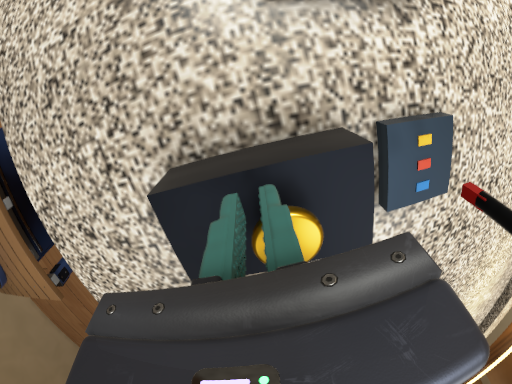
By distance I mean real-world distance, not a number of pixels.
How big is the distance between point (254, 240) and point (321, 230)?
0.047m

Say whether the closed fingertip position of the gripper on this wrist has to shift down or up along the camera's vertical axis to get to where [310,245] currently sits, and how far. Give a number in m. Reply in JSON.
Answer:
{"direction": "down", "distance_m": 0.031}

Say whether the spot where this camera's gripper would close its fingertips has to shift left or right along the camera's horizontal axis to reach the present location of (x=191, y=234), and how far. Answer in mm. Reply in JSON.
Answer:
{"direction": "left", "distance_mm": 51}

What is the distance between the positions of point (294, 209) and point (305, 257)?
41 mm

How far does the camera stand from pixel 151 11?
0.158 metres

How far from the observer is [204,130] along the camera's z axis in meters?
0.213

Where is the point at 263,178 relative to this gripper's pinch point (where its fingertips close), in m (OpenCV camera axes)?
(0.008, -0.017, 0.015)

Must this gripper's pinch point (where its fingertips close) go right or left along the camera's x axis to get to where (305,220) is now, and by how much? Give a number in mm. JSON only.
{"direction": "right", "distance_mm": 35}

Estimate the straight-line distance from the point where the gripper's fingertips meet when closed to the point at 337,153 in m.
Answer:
0.072

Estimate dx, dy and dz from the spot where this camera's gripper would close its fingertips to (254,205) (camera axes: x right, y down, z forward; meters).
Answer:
(0.002, 0.003, 0.024)

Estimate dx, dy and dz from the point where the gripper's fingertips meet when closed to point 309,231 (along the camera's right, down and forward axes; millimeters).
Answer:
(39, 20, 1)

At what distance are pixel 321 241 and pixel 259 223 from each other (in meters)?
0.047

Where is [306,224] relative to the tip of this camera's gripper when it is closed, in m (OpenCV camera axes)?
(0.036, 0.015, -0.001)

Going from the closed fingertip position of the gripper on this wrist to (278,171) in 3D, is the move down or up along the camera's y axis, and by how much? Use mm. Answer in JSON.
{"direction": "up", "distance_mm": 22}

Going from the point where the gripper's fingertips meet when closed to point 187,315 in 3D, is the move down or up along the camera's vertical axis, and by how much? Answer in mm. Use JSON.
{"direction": "down", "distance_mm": 27}

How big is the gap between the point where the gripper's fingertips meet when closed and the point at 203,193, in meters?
0.042

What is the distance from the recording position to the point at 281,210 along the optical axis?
0.115 m

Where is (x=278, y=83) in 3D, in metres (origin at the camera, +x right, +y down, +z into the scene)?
(0.021, -0.099, 0.197)

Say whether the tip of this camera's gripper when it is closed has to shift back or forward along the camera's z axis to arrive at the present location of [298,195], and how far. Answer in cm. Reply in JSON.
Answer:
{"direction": "forward", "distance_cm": 2.2}

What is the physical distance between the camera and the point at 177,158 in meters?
0.224
